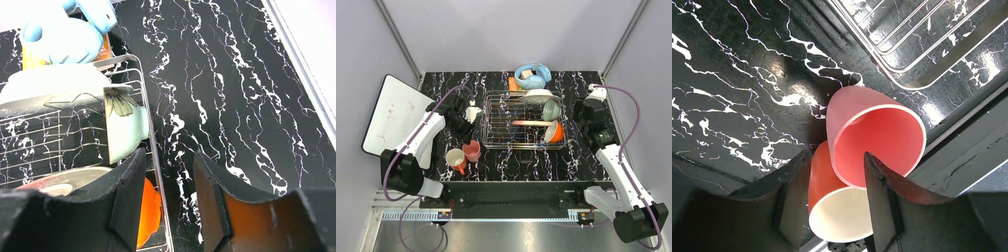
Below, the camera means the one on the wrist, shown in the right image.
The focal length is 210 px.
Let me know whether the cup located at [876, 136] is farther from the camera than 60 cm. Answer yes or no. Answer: no
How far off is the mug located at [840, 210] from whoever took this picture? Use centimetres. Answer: 23.5 cm, roughly.
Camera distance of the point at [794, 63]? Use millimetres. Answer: Around 219 mm.
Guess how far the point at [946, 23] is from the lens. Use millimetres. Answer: It's 227 mm away.
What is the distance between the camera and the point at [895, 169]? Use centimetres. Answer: 18.8 cm from the camera.
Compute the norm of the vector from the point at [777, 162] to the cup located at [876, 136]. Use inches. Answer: That's roughly 5.5 in.
